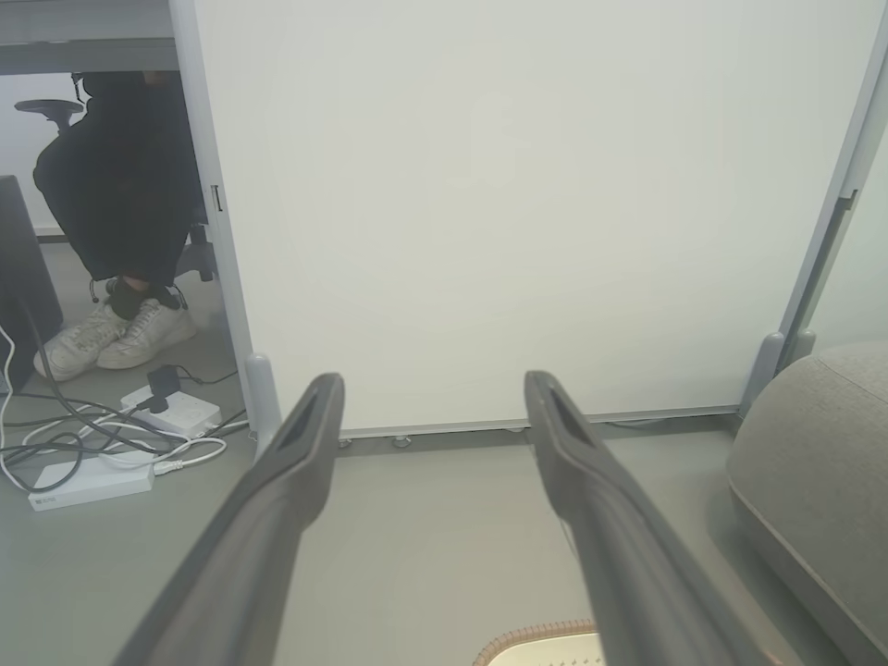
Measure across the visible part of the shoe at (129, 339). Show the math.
Actual span ≈ 25.7 cm
Edge pixels: (97, 357), (185, 309)
Span in the image = sqrt((185 - 97)^2 + (357 - 309)^2) = 100 px
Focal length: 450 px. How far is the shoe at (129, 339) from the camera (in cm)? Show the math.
Depth = focal length * actual span / span in the image = 450 * 25.7 / 100 = 115.7 cm
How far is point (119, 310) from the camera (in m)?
1.180
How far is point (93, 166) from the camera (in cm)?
105.4
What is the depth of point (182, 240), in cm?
121.5
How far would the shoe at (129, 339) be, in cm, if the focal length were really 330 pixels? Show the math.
Depth = focal length * actual span / span in the image = 330 * 25.7 / 100 = 84.8 cm
